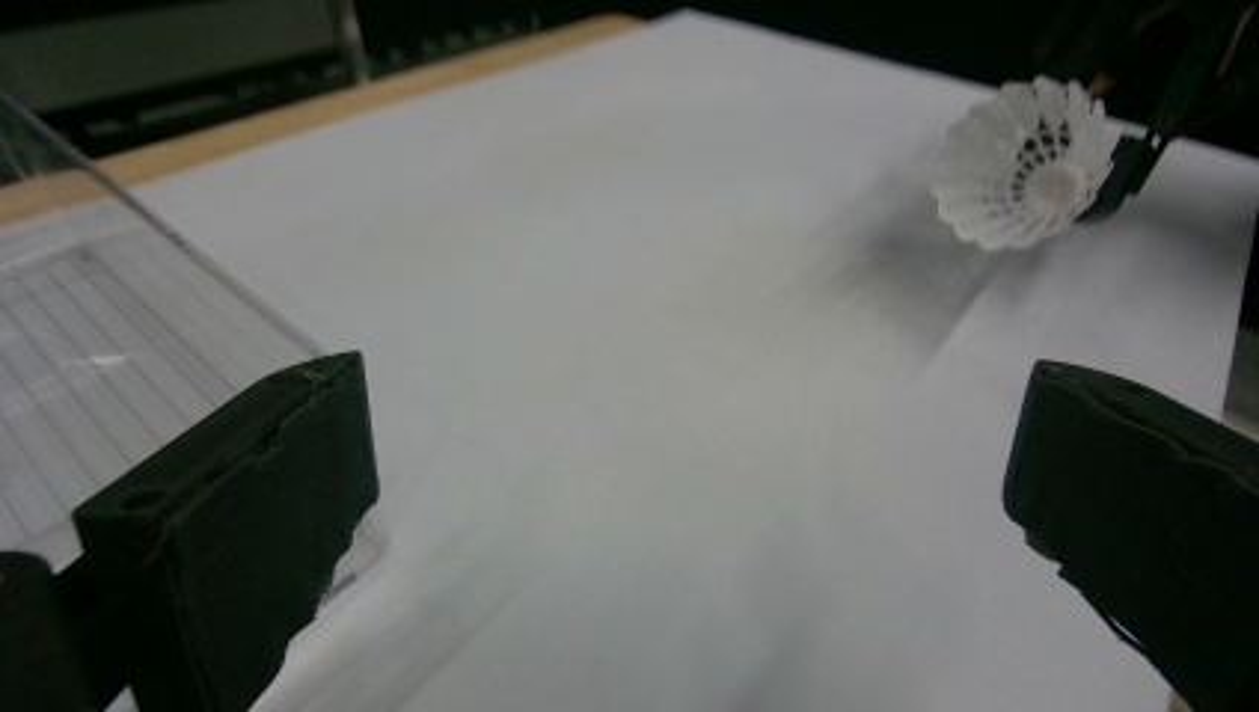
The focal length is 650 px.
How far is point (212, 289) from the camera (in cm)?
18.1
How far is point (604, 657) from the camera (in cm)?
18.0
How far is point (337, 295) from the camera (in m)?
0.296
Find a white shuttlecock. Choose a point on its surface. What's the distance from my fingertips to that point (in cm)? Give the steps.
Where the fingertips would meet: pixel (684, 399), depth ≈ 11.4 cm
White shuttlecock: pixel (1025, 167), depth ≈ 27.1 cm
Forward = object depth - fingertip depth = 27.1 - 11.4 = 15.7 cm
Right of the fingertips ≈ 15.8 cm
Down from the fingertips ≈ -8.8 cm
Distance = sqrt(forward^2 + right^2 + down^2) = sqrt(15.7^2 + 15.8^2 + (-8.8)^2) = 23.9 cm
